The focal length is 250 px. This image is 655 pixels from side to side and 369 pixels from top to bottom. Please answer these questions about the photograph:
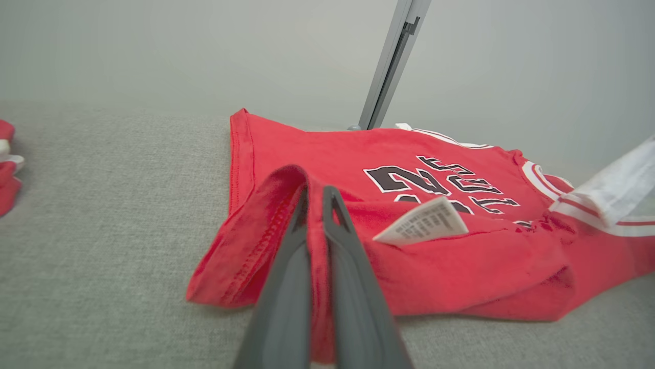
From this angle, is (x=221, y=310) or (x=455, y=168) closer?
(x=221, y=310)

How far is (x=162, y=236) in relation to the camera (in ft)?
0.495

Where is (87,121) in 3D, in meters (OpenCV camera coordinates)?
(-0.243, -0.056, 0.243)

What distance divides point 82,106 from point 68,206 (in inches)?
7.46

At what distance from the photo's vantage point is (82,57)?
473mm

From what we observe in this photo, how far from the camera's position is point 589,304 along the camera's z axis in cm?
17.7

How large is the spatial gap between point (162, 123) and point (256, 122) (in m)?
0.100

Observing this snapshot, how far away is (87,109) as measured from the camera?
0.264 meters

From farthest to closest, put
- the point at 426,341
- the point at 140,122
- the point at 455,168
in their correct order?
the point at 455,168, the point at 140,122, the point at 426,341

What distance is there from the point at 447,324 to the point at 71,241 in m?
0.220

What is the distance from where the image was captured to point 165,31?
46.9cm

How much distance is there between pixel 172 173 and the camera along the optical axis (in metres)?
0.197

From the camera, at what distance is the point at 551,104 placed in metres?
0.691

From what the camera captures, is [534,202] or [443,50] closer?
[534,202]

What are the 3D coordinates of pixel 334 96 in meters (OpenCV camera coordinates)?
(0.015, -0.192, 0.596)

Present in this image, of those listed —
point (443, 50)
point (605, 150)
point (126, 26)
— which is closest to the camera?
point (126, 26)

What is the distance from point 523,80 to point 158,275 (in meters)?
0.833

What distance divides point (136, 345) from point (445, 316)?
6.28 inches

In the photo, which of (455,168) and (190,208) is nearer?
(190,208)

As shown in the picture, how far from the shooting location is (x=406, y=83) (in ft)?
1.984

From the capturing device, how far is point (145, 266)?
13.5 cm

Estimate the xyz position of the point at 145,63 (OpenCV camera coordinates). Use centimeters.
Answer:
(-37.5, -23.1, 49.9)

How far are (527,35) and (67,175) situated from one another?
823 mm
